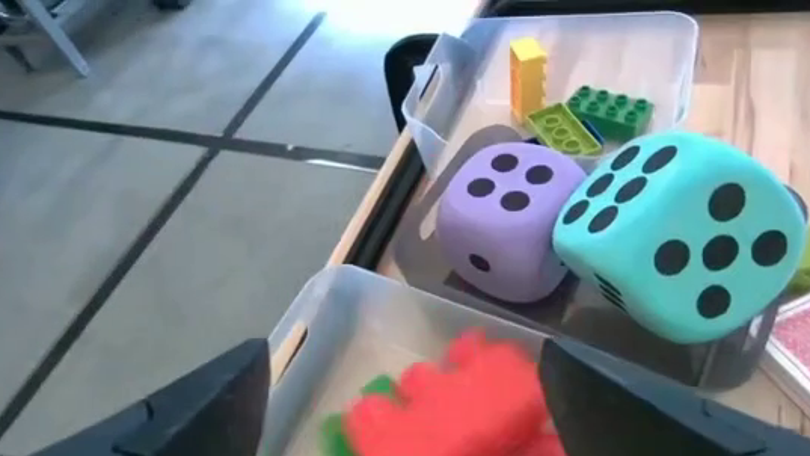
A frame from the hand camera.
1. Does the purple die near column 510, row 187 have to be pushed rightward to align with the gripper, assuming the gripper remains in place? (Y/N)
N
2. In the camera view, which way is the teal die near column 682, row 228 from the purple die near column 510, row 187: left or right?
right
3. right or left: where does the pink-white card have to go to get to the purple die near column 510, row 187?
left
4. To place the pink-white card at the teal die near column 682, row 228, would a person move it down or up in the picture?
up
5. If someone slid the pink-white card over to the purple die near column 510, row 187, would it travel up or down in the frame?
up
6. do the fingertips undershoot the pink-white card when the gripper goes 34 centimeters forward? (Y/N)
N
